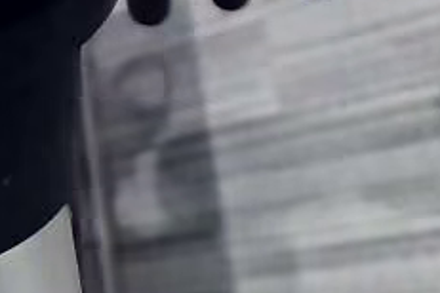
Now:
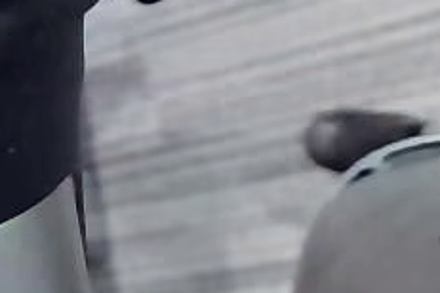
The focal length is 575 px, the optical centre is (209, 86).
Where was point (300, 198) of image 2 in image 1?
[438, 164]
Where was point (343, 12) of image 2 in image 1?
out of view
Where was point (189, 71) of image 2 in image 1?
[310, 34]
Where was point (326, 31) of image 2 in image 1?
out of view
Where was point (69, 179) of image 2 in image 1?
on the gripper
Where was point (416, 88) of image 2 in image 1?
out of view
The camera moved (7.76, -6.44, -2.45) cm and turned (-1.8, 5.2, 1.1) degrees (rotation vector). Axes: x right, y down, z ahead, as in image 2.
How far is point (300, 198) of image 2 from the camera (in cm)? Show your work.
Same point in image 1: (438, 164)
Lens distortion: small
With the camera's turn undone = (438, 164) rotated by (1.8, -5.2, -1.1) degrees = (380, 140)
Shift in x = 380 - 300 = 80 px
Pixels from centre = 380 - 209 = 171 px
Depth = (focal length * move right - pixels from centre * move ahead) / shift = (575 * 7.76 - 171 * (-2.45)) / 80 = (4462 - (-418.95)) / 80 = 4880.95 / 80 = 61.0 cm
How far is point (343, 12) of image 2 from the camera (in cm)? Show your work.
Same point in image 1: out of view, so can't triangulate
Estimated depth ≈ 62.5 cm
